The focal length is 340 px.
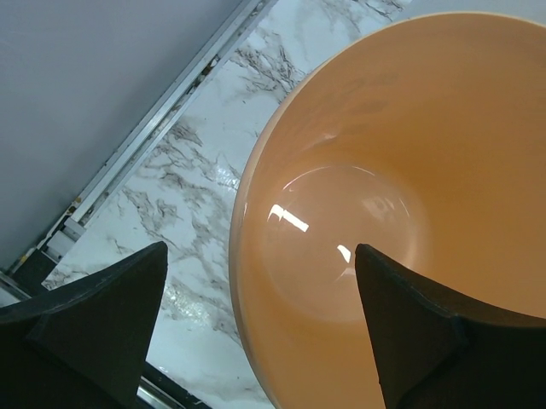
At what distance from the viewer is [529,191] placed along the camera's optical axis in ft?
0.79

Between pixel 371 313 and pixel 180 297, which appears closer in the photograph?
pixel 371 313

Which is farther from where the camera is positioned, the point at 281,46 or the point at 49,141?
the point at 281,46

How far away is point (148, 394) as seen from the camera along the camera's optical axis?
36.1cm

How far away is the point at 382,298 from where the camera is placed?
11.1cm

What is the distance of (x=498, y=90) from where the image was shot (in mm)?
207

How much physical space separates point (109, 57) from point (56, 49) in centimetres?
6.0

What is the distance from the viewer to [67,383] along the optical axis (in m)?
0.08

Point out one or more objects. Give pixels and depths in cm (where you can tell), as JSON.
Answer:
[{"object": "orange container", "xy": [384, 128]}, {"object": "counter", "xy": [213, 145], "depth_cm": 38.9}]

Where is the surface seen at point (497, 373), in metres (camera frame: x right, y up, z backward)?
(0.038, -0.028, -0.057)

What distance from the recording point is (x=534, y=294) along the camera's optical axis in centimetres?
23.5

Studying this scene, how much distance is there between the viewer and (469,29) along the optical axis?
0.17 meters

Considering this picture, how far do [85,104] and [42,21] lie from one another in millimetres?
101

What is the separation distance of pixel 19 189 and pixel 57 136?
6.2cm

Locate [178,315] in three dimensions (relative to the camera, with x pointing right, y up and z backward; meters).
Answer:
(-0.108, -0.119, -0.371)

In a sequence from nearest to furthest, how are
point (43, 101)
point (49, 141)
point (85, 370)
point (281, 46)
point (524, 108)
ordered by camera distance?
point (85, 370) < point (524, 108) < point (43, 101) < point (49, 141) < point (281, 46)

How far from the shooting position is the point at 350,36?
1.362ft

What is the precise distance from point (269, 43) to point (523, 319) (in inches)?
16.08
